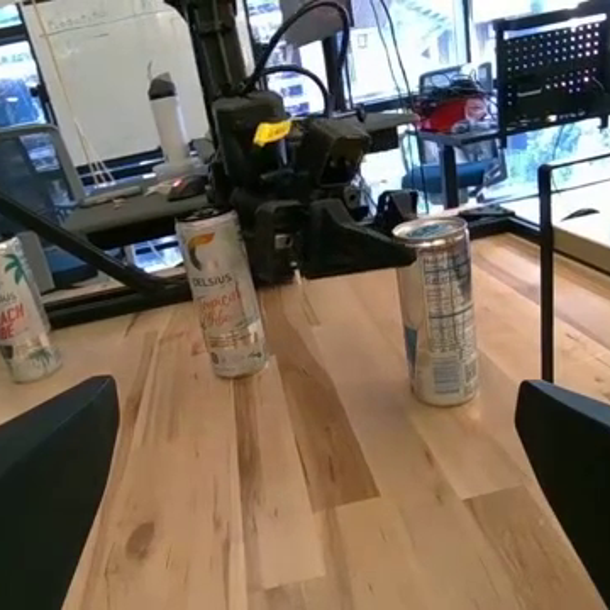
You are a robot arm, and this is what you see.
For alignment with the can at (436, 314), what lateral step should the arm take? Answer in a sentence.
Lining my fingers up with the can at (436, 314) takes a sideways move of 101 mm right.
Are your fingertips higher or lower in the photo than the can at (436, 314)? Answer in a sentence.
The fingertips are lower in the photo.
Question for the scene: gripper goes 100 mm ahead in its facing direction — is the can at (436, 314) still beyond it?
yes
